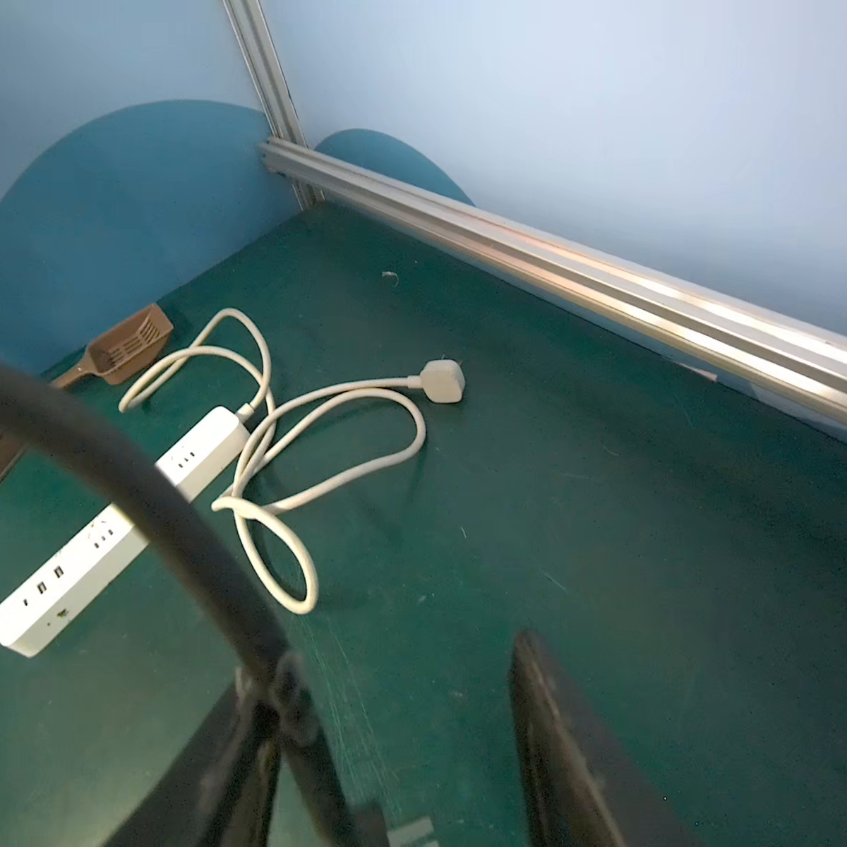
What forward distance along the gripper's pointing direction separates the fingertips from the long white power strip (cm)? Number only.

19.9

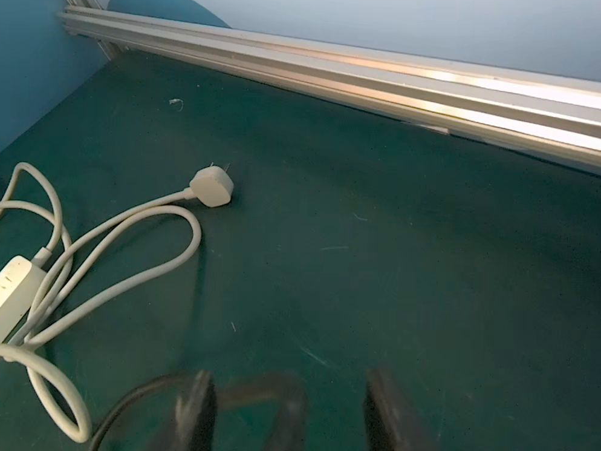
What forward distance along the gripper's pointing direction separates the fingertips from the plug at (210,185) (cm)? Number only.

27.0

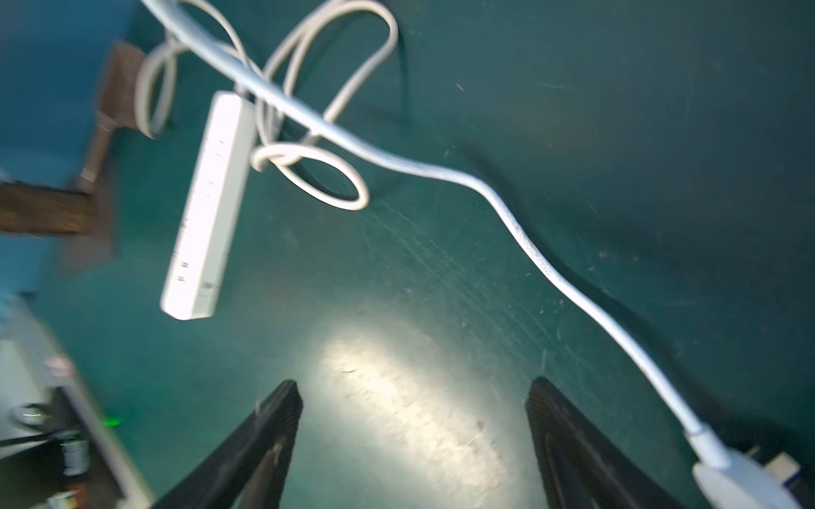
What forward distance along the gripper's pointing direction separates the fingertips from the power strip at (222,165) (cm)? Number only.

23.3

